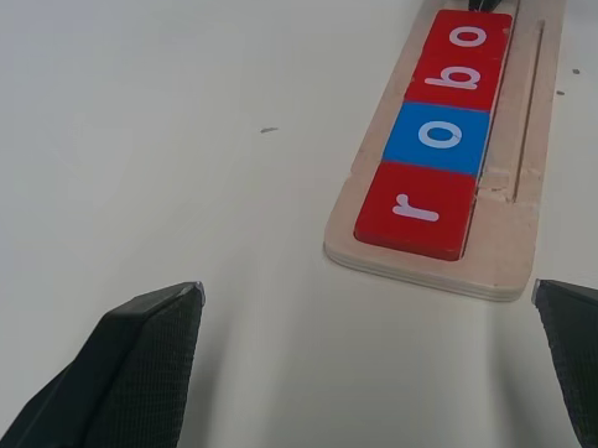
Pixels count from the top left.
Taking depth into account, what's the distance between the long pale wooden tray @ (x=534, y=140) and pixel (x=515, y=359)? Answer in a sentence. -> The distance of the long pale wooden tray @ (x=534, y=140) from pixel (x=515, y=359) is about 7.9cm.
Pixel (x=587, y=363) is how far from pixel (x=525, y=12)? Answer in a sentence. -> Pixel (x=525, y=12) and pixel (x=587, y=363) sit about 18.2cm from each other.
What's the range from the camera to the long pale wooden tray @ (x=534, y=140)? Answer in a sentence. -> The long pale wooden tray @ (x=534, y=140) appears at a camera distance of 16.1cm.
Where along the depth axis is pixel (x=448, y=426), counting from the camera? Answer in a sentence. -> From the lens, pixel (x=448, y=426) is about 11.1cm away.
